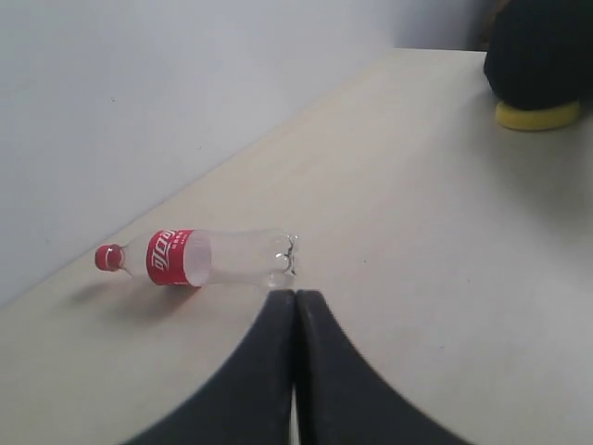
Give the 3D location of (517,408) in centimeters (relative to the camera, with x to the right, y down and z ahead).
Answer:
(16.1, 14.9, 33.3)

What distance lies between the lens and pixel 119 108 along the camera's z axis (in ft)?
1.979

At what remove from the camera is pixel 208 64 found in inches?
26.92

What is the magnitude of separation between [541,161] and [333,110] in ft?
1.216

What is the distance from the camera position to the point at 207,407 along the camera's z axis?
6.7cm

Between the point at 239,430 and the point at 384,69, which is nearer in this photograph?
the point at 239,430

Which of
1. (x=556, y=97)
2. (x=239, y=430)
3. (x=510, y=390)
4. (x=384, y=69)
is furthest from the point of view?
(x=384, y=69)

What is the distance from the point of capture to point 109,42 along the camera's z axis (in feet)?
1.865

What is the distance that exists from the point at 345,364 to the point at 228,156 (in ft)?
2.297

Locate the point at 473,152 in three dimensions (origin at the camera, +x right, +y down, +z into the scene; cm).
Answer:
(24.0, -6.7, 61.8)

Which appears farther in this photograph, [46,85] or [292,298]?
[46,85]

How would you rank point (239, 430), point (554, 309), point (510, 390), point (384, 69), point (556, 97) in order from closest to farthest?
1. point (239, 430)
2. point (510, 390)
3. point (554, 309)
4. point (556, 97)
5. point (384, 69)

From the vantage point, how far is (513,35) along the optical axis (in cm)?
60.9

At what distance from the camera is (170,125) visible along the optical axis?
2.182 ft

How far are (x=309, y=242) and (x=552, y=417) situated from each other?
29.0cm

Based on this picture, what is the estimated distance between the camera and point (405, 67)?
92.8 centimetres

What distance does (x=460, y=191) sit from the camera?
0.554m

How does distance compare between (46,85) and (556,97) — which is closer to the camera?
(46,85)

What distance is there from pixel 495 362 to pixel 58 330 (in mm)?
443

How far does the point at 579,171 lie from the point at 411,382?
0.343m

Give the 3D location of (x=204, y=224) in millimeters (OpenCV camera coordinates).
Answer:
(-122, 31, 617)

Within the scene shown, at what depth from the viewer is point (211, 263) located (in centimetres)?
54.3

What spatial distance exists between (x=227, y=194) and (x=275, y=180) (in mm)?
74
